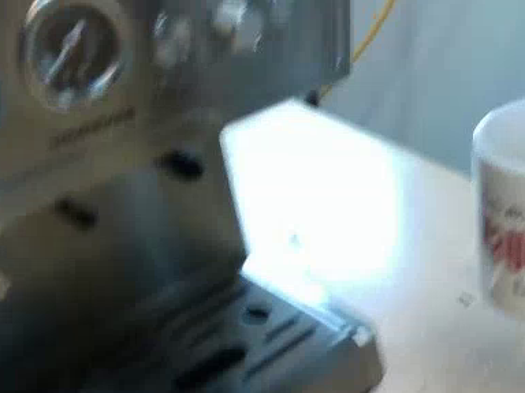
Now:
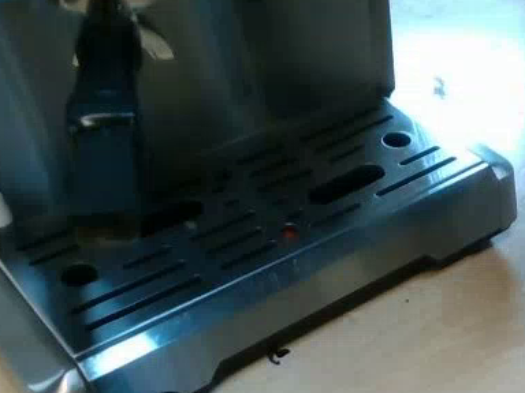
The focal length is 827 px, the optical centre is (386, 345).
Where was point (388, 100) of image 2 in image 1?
[246, 268]
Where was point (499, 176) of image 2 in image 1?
[360, 344]
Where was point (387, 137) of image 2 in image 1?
[248, 309]
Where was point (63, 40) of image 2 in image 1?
out of view
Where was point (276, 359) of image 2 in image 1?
out of view
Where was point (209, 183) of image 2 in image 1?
[66, 384]
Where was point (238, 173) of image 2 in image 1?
[96, 369]
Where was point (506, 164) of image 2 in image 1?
[368, 325]
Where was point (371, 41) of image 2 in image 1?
[221, 217]
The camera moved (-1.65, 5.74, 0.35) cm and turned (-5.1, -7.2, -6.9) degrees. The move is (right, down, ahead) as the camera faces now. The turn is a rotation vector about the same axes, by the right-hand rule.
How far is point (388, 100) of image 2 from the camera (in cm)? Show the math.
Match in image 1: (246, 268)
Lens distortion: small
Without the rotation = (246, 268) rotated by (5.1, 7.2, 6.9) degrees = (365, 184)
Disparity in y = 184 - 100 = 84 px
Pixels from centre = 184 - 345 = -161 px
Depth = (focal length * move down - pixels from centre * move ahead) / disparity = (827 * 5.74 - (-161) * 0.35) / 84 = (4746.98 - (-56.35)) / 84 = 4803.33 / 84 = 57.2 cm
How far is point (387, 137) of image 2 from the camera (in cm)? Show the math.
Match in image 1: (248, 309)
Lens distortion: small
Without the rotation = (248, 309) rotated by (5.1, 7.2, 6.9) degrees = (362, 226)
Disparity in y = 226 - 137 = 89 px
Pixels from centre = 226 - 345 = -119 px
Depth = (focal length * move down - pixels from centre * move ahead) / disparity = (827 * 5.74 - (-119) * 0.35) / 89 = (4746.98 - (-41.65)) / 89 = 4788.63 / 89 = 53.8 cm
